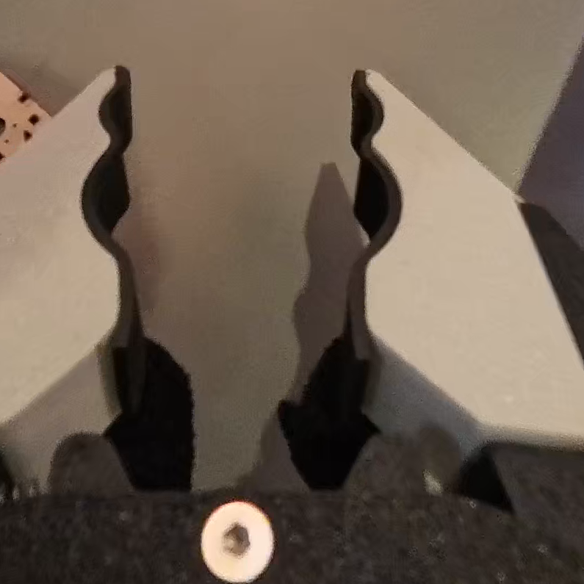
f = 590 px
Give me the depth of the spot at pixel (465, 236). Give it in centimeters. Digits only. 8.9
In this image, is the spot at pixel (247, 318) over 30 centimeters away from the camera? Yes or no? No
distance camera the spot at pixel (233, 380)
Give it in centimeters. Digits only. 17.8
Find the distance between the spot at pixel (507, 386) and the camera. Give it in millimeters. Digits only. 73
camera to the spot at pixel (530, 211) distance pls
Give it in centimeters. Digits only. 9.3
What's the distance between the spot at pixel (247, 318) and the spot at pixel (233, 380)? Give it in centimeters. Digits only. 1.7
